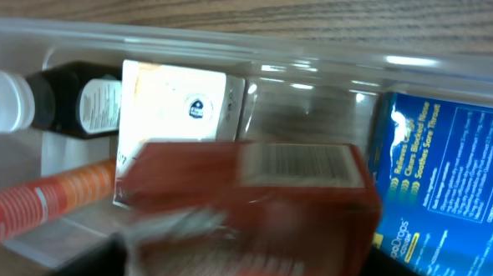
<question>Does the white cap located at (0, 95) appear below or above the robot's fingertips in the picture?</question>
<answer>The white cap located at (0, 95) appears above the robot's fingertips in the picture.</answer>
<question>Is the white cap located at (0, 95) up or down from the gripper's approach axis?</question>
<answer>In the gripper frame, pointing straight at the white cap located at (0, 95) requires the gripper to move up.</answer>
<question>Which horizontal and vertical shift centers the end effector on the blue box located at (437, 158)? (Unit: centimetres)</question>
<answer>The move is 10.3 cm to the right and 1.0 cm up.</answer>
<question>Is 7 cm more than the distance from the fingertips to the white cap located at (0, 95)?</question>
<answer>no</answer>
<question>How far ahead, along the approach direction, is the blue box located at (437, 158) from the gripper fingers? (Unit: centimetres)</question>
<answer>Approximately 5.0 cm.</answer>
